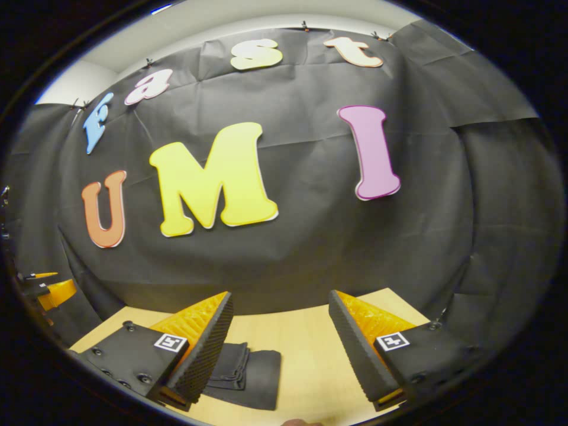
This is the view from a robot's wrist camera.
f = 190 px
How much distance separates the camera from the point at (378, 118)?
[A] 917 mm
[B] 502 mm
Answer: [B] 502 mm
Distance of the point at (274, 119) from camera < 240 mm?
[A] No
[B] Yes
Answer: [A] No
Find the depth of the point at (194, 110).
[A] 328 mm
[B] 224 mm
[C] 481 mm
Answer: [C] 481 mm
How far away from the viewer does the point at (262, 101) sit?
[A] 262 mm
[B] 136 mm
[C] 507 mm
[D] 980 mm
Answer: [C] 507 mm
What's the z-distance of the point at (238, 155) from the camera?
[A] 262 mm
[B] 492 mm
Answer: [B] 492 mm
The point at (378, 118) is how far from the point at (274, 119)?
[A] 243 mm
[B] 344 mm
[C] 172 mm
Answer: [B] 344 mm
does the point at (332, 118) sit further than 900 mm away from the lens
[A] Yes
[B] No
Answer: [B] No
